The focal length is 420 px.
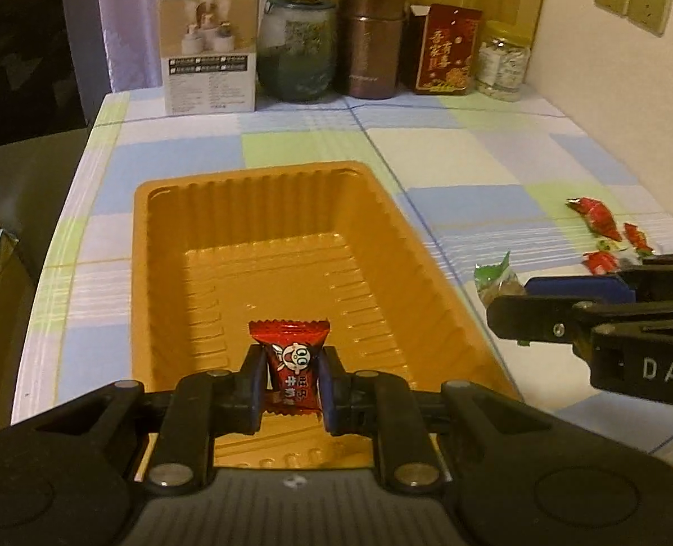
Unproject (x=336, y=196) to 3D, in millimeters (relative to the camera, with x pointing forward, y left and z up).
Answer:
(392, 0, 72)

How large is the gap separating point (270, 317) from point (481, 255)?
22.5cm

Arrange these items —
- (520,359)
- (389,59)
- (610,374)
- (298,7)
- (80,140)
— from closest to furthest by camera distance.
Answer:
(610,374)
(520,359)
(298,7)
(389,59)
(80,140)

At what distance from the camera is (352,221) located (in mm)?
392

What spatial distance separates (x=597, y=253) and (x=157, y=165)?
520 mm

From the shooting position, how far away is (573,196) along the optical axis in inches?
20.39

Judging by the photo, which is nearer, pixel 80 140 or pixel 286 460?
pixel 286 460

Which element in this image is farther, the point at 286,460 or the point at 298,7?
the point at 298,7

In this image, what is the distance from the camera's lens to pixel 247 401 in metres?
0.098

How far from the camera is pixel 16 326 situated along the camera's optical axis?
2.478ft

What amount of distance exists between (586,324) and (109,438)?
142 mm

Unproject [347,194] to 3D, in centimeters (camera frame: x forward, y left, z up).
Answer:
(39.0, -1.1, 7.3)

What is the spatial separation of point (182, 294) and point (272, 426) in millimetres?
136

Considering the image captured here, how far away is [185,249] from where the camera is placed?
364 mm

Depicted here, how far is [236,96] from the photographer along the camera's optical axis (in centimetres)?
55.1

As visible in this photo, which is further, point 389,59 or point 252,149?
point 389,59

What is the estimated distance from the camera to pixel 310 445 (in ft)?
0.871

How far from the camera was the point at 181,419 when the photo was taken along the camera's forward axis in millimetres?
78

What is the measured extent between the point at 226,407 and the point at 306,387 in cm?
5.3

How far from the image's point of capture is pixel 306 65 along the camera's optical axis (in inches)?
22.32

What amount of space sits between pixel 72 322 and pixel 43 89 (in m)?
0.589

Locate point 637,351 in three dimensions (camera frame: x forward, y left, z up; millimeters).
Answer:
(94, -85, -23)

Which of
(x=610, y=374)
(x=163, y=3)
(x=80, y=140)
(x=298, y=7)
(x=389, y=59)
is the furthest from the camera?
(x=80, y=140)
